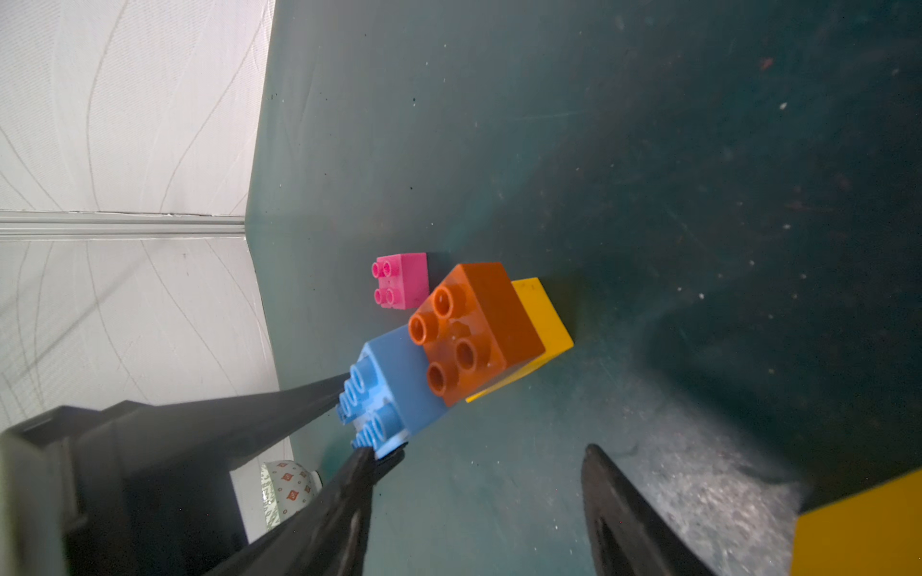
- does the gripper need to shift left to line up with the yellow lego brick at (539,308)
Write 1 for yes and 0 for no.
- 0
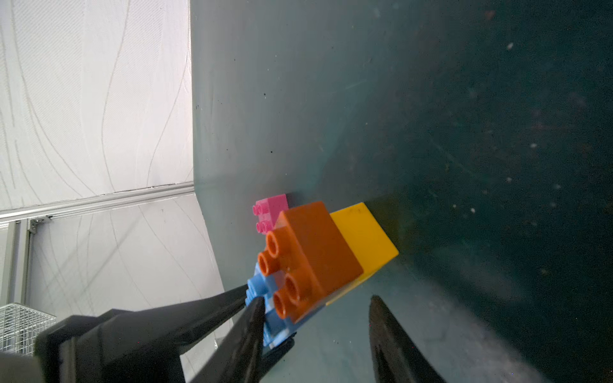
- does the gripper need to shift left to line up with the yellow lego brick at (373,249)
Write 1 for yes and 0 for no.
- 0
